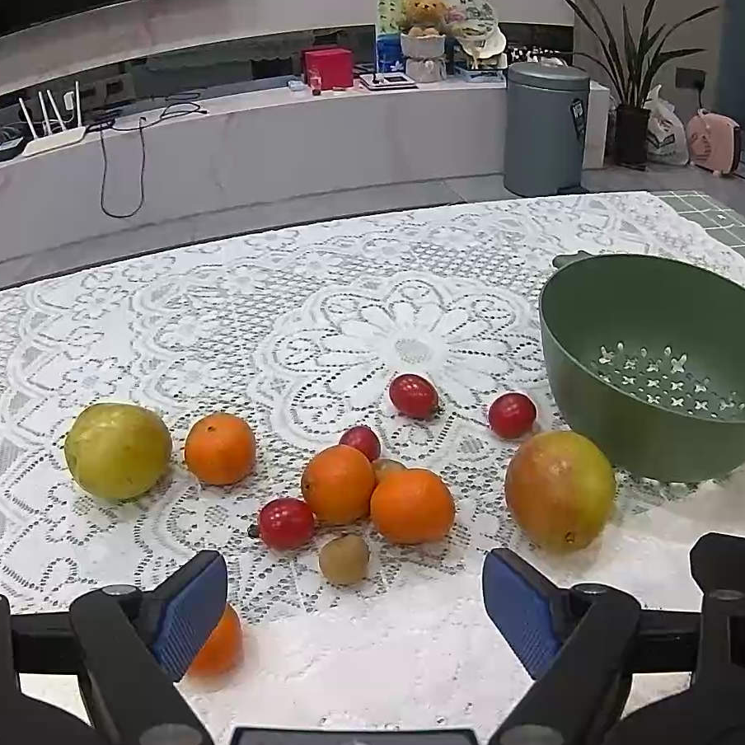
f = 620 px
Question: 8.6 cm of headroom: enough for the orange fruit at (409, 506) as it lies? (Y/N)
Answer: Y

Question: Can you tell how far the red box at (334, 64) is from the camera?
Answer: ~167.0 cm

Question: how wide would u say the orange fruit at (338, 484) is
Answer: ~4.2 cm

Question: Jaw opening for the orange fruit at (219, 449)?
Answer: ~4.5 cm

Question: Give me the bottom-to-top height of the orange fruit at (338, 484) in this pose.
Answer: ~4.0 cm

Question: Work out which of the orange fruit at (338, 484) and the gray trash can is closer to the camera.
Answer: The orange fruit

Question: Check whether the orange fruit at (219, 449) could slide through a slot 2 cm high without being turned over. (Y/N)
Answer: N

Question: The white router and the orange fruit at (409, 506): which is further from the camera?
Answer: The white router

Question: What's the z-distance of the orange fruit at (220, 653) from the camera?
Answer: ~28.1 cm

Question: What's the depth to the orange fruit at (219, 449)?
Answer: ~37.4 cm

